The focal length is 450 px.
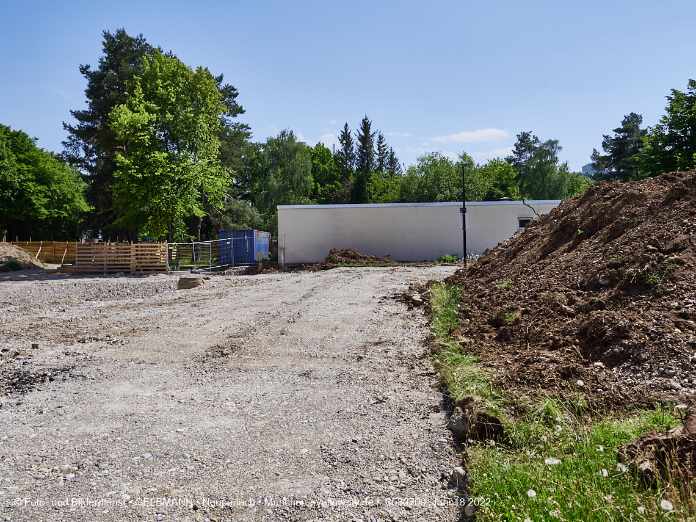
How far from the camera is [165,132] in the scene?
22.9 metres

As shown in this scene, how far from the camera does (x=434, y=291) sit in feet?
32.5

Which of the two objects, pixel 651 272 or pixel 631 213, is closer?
pixel 651 272

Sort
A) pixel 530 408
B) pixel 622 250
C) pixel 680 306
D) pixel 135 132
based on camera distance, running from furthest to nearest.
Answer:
pixel 135 132 > pixel 622 250 > pixel 680 306 > pixel 530 408

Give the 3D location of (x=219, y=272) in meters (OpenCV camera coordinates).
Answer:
(-5.95, 0.54, 20.77)

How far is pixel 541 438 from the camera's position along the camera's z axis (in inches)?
117

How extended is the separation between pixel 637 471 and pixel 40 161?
4732 cm

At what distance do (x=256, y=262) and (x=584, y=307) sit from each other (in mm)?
22787

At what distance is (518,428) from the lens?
126 inches

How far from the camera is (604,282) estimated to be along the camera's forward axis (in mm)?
5273

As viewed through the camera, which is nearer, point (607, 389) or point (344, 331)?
point (607, 389)

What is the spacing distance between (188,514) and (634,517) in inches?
87.8

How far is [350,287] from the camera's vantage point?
507 inches

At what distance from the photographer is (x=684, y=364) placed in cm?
354

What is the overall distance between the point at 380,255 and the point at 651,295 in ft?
71.2

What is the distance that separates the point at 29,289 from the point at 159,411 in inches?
481

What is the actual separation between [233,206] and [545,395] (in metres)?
34.2

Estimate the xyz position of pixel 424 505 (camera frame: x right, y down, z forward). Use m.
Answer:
(0.43, 1.38, 2.54)

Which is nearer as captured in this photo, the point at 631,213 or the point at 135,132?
the point at 631,213

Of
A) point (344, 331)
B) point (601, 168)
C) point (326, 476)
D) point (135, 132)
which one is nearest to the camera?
point (326, 476)

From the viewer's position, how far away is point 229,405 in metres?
4.11

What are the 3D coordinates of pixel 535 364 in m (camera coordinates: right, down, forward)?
(1.75, 0.97, 4.18)

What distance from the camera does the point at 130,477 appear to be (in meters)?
2.81
